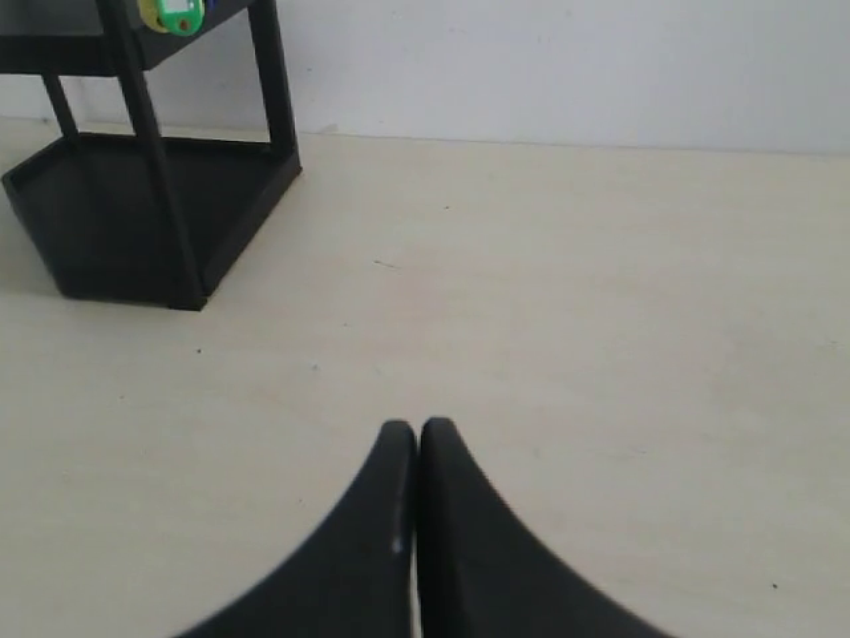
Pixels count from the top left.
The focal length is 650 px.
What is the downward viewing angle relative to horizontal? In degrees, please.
38 deg
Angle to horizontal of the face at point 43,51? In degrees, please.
80 deg
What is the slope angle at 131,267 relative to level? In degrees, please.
7 deg
